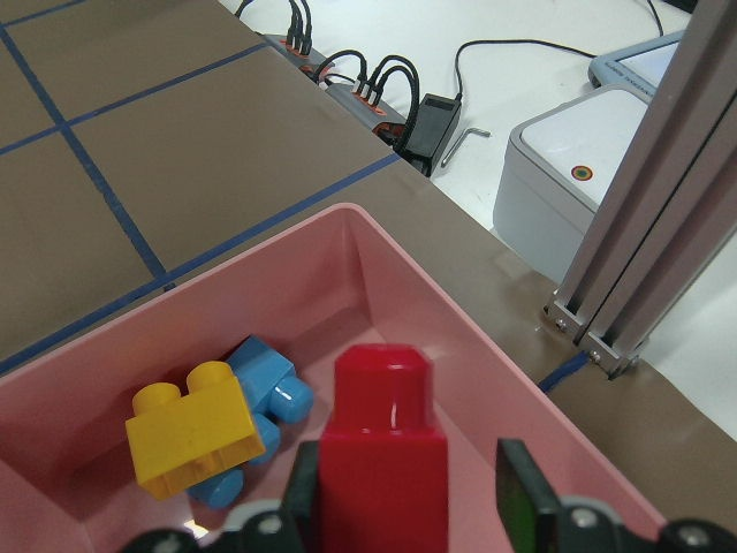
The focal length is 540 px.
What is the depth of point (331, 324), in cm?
39.4
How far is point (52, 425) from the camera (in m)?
0.29
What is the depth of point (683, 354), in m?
0.47
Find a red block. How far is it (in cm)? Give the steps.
Pixel: (382, 442)
Edge pixels: (320, 448), (447, 448)
Size in pixels = 447 - 320 = 127 px
True size ≈ 3.1 cm
Depth = focal length * true size / size in pixels = 540 * 3.1 / 127 = 13.2 cm
